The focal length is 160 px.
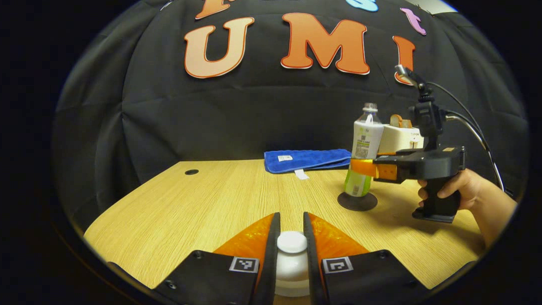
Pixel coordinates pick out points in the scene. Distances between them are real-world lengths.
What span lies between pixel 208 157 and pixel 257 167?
0.801 feet

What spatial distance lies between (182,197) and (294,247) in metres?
0.386

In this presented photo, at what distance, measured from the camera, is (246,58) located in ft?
1.689

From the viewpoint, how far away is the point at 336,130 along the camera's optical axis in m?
0.579

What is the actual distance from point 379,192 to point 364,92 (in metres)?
0.411

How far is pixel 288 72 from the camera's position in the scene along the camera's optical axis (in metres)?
0.522

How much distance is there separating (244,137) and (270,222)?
1.789ft

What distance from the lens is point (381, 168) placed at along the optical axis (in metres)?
0.199

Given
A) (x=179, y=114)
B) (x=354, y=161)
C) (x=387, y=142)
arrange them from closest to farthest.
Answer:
(x=354, y=161) < (x=387, y=142) < (x=179, y=114)

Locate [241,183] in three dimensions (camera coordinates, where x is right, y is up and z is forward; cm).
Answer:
(-9.2, -10.5, 47.0)

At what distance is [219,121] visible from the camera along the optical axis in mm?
616

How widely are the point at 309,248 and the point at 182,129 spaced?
68.9cm

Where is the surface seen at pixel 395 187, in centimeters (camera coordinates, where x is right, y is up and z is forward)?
(33.7, -11.3, 33.1)

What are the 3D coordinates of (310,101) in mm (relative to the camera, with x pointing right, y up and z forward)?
(146, 215, 554)

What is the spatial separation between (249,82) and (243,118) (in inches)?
6.49

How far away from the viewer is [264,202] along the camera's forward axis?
359 millimetres

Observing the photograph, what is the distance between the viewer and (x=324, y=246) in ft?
0.286

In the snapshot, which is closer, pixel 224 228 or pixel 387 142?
pixel 224 228

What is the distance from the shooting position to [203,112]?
0.596 metres

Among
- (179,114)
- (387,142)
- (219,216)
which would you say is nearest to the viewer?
(219,216)

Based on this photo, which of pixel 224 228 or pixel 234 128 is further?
pixel 234 128

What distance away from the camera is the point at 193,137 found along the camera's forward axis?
0.631 metres

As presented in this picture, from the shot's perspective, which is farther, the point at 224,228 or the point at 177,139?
the point at 177,139
